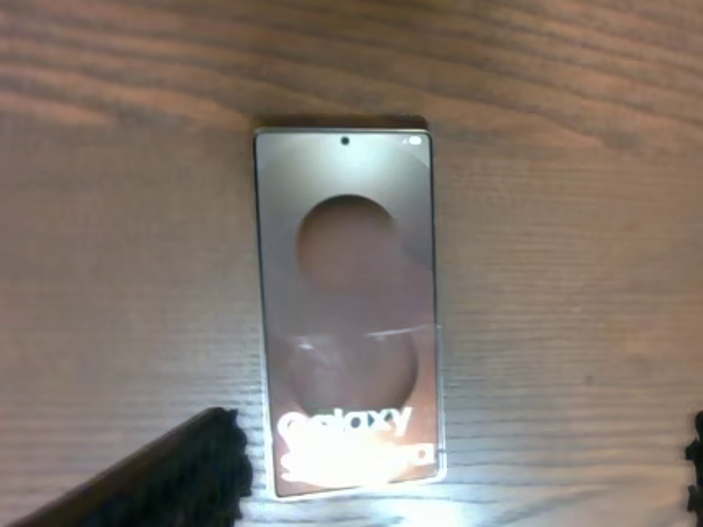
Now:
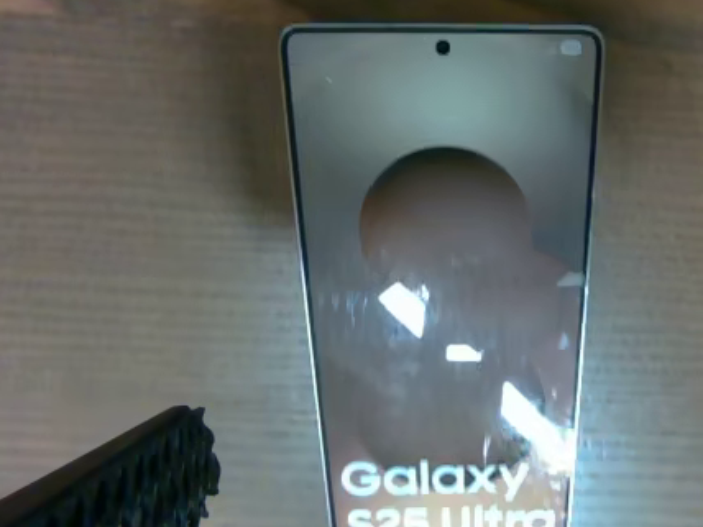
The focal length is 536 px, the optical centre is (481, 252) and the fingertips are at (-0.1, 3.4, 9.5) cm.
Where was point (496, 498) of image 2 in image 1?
[390, 434]
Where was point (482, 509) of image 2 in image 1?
[380, 444]
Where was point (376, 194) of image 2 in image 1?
[306, 225]
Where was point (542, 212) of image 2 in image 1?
[406, 232]
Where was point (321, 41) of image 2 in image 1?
[275, 137]
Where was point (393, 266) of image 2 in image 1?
[317, 272]
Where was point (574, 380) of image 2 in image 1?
[436, 346]
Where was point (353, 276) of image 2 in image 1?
[292, 279]
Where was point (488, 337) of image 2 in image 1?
[379, 318]
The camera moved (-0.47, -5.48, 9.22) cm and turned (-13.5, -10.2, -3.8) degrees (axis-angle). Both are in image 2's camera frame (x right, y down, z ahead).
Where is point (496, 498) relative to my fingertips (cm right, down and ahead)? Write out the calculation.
In image 1: (390, 434)
Lens distortion: small
With the camera's turn undone = (390, 434) rotated by (13.5, 10.2, 3.8) degrees = (482, 297)
Parallax in y = 297 - 498 = -201 px
Pixels from centre = 297 - 252 = 45 px
Depth = (focal length * move down - pixels from centre * move ahead) / parallax = (536 * (-5.48) - 45 * 9.22) / (-201) = (-2937.28 - 414.9) / (-201) = -3352.18 / (-201) = 16.7 cm
Right of the camera = (x - centre x) * depth / focal length = (496 - 481) * 16.7 / 536 = 0.5 cm
Down from the camera = (y - centre y) * depth / focal length = (498 - 252) * 16.7 / 536 = 7.7 cm
From the fingertips = (right, down, depth) - fingertips = (0.5, 7.7, 16.7) - (-0.1, 3.4, 9.5) = (0.6, 4.3, 7.2) cm
Would the fingertips close on that exact spot? no
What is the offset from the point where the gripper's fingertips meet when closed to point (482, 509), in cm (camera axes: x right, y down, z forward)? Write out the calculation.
In image 1: (380, 444)
Lens distortion: small
With the camera's turn undone = (380, 444) rotated by (13.5, 10.2, 3.8) degrees = (472, 305)
Parallax in y = 305 - 509 = -204 px
Pixels from centre = 305 - 252 = 53 px
Depth = (focal length * move down - pixels from centre * move ahead) / parallax = (536 * (-5.48) - 53 * 9.22) / (-204) = (-2937.28 - 488.66) / (-204) = -3425.94 / (-204) = 16.8 cm
Right of the camera = (x - centre x) * depth / focal length = (482 - 481) * 16.8 / 536 = 0.0 cm
Down from the camera = (y - centre y) * depth / focal length = (509 - 252) * 16.8 / 536 = 8.1 cm
From the fingertips = (right, down, depth) - fingertips = (0.0, 8.1, 16.8) - (-0.1, 3.4, 9.5) = (0.1, 4.7, 7.3) cm
Would the fingertips close on that exact spot? no
